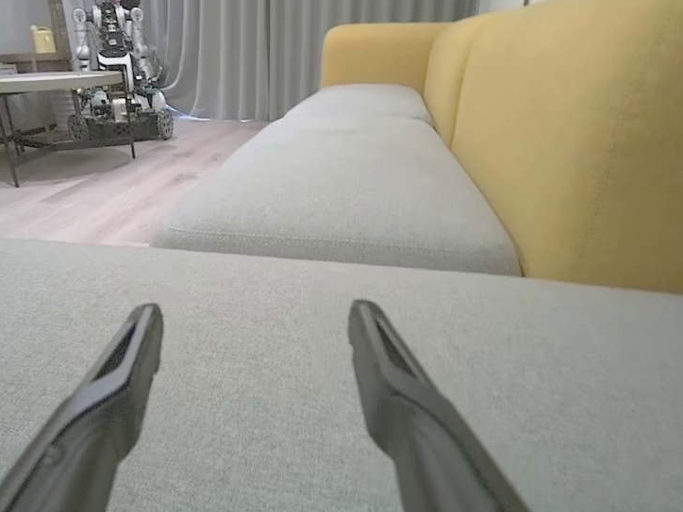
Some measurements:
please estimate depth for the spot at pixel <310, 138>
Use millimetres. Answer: The spot at pixel <310, 138> sits about 1128 mm away.
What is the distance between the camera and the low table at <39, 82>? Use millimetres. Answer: 1751 mm from the camera.
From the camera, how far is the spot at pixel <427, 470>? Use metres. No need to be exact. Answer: Looks like 0.07 m.
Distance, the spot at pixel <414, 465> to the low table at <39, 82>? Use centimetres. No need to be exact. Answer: The distance is about 224 cm.
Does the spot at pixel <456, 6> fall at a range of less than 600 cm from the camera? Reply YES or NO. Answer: YES.
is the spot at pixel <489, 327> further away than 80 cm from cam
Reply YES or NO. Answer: NO.
